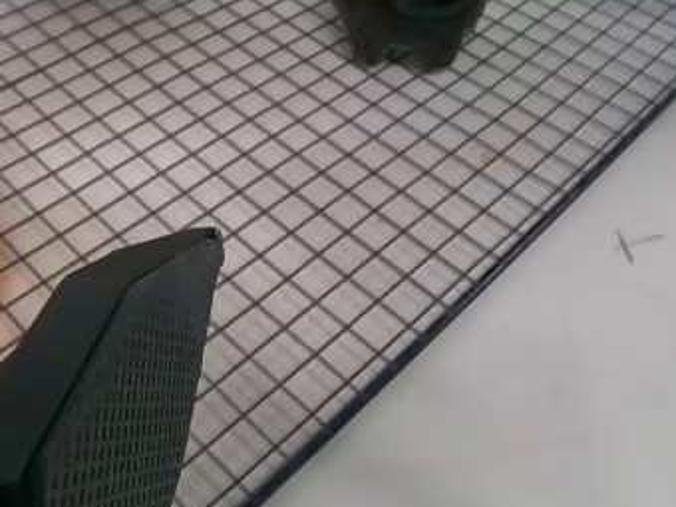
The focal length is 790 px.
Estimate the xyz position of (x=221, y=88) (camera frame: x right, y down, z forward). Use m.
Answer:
(-0.043, -0.061, 0.290)

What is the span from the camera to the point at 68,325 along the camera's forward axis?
0.076 metres

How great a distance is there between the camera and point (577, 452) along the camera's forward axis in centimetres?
20.4

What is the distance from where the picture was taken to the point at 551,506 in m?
0.196

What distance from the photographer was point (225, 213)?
0.255 metres

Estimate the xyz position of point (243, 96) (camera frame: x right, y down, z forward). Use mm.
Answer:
(-34, -58, 288)

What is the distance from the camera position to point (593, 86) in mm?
291

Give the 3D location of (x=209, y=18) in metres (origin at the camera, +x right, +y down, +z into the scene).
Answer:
(-0.052, -0.095, 0.315)

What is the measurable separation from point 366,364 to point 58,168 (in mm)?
126

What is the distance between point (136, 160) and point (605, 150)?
0.534ft

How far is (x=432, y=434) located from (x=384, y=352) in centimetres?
2.7

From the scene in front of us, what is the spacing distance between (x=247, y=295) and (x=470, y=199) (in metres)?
0.079

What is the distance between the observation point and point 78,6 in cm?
31.7

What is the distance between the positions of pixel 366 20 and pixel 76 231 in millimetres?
121

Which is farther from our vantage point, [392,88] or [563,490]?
[392,88]

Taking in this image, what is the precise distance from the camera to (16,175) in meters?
0.265

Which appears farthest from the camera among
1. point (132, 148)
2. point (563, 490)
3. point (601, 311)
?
point (132, 148)

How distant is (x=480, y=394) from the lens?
214mm

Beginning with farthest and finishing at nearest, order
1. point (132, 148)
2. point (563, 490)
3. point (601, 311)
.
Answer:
point (132, 148) → point (601, 311) → point (563, 490)

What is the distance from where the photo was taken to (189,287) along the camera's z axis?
94 millimetres

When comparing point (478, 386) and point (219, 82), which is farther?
point (219, 82)

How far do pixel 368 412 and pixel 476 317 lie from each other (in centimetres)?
4.3
